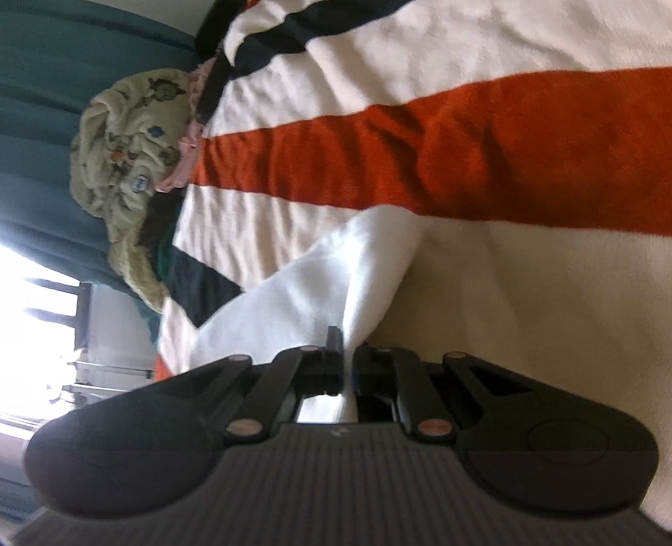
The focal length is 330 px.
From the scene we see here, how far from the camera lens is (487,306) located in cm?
14.2

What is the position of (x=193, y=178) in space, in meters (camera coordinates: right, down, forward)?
(-0.244, -0.159, 0.505)

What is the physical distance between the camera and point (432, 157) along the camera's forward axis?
0.177 metres

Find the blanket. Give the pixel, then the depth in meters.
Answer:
[532, 301], 0.125 meters

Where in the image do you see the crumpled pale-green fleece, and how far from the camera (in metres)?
[130, 161], 1.043 metres

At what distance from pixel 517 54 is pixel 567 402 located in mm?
179

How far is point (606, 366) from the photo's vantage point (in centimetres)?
9.2

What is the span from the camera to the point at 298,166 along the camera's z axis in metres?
0.294

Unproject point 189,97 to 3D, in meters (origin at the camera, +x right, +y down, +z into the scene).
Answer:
(-0.549, -0.646, 1.002)

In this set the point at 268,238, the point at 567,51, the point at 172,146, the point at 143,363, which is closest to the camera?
the point at 567,51

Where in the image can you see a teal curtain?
(42,68)

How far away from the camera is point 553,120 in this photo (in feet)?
0.390

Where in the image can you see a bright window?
(21, 326)

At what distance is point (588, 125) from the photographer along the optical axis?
104 millimetres

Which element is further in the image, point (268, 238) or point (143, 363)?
point (143, 363)

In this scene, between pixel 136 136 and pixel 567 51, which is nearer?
pixel 567 51

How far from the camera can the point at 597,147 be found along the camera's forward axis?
0.101 metres

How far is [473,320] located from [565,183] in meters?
0.078

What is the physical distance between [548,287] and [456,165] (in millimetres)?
83

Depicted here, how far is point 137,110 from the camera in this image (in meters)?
0.926

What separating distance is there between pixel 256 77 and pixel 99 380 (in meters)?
1.638
